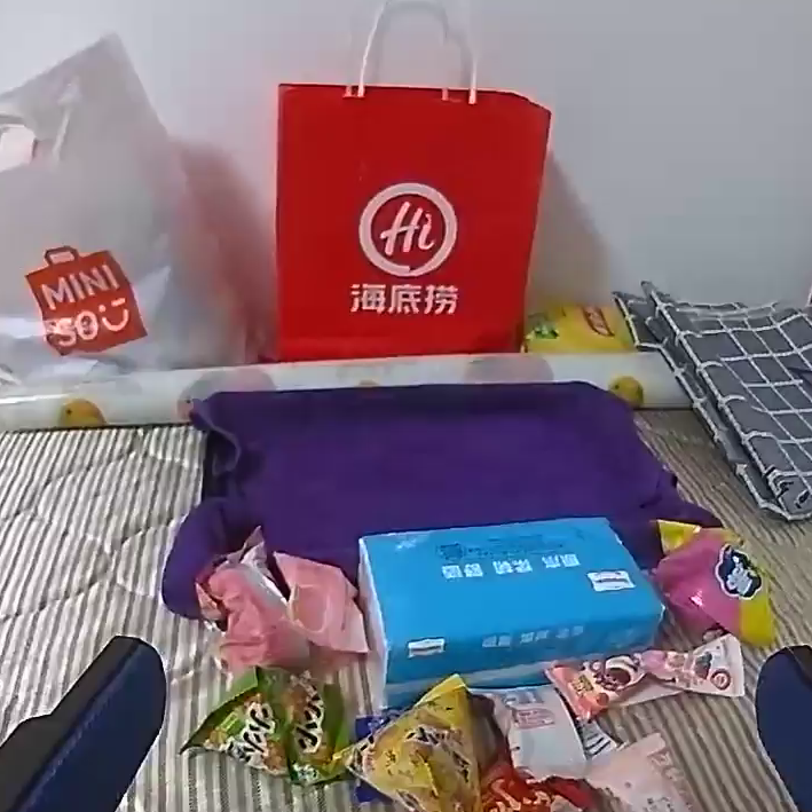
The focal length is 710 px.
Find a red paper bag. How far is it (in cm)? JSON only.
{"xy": [410, 195], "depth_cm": 57.3}
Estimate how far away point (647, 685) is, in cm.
37.4
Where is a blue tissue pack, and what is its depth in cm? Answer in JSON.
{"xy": [493, 604], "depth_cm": 35.8}
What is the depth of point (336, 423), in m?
0.581
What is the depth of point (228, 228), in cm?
65.7
